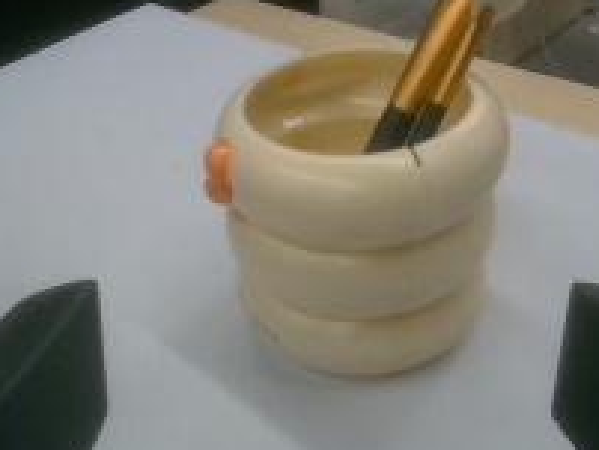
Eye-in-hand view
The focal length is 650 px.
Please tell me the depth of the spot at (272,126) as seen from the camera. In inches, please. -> 10.4 inches.
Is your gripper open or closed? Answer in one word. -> Open
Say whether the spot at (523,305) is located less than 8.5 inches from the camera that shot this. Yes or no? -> No.
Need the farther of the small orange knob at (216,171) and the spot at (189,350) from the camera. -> The spot at (189,350).
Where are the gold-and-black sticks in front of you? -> They are standing in the cream-coloured ringed cup.
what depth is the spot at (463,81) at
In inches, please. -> 9.3 inches.
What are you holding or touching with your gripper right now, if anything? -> Nothing
